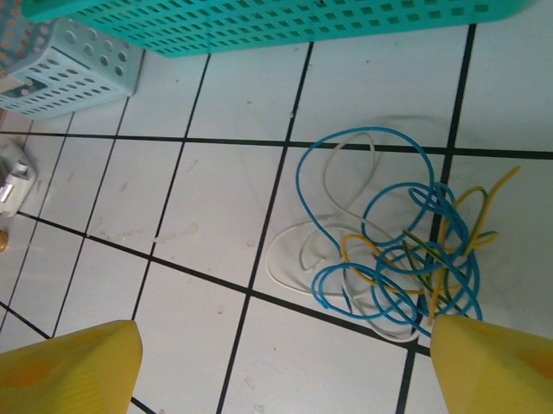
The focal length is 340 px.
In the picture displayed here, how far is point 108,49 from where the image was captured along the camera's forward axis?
308 mm

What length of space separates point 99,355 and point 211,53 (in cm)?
27.1

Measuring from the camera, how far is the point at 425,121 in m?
0.185

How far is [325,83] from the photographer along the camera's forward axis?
0.224m

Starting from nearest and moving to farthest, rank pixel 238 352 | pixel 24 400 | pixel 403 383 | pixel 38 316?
pixel 24 400, pixel 403 383, pixel 238 352, pixel 38 316

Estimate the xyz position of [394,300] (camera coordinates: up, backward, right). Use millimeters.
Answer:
(-45, -170, 59)

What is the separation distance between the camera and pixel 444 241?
0.543ft

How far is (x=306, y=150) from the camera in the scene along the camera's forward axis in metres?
0.219

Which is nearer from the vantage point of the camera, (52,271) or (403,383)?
(403,383)

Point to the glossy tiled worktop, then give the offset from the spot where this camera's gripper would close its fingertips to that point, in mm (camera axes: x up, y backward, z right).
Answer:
(173, 207), offset (37, -177, -84)

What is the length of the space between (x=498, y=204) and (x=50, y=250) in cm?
39.0

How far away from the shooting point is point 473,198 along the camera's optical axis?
0.541 feet

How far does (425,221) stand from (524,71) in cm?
8.7

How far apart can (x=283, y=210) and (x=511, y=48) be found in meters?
0.148

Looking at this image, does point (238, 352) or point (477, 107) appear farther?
point (238, 352)

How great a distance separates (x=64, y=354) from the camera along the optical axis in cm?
7.1

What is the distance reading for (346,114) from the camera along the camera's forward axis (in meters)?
0.211

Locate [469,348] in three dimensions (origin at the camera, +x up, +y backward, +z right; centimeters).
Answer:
(-3.1, -7.5, 4.3)
